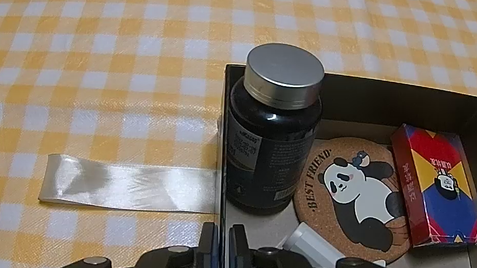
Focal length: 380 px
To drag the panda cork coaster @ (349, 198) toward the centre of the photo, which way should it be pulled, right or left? left
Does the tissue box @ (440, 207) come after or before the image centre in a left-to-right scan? after
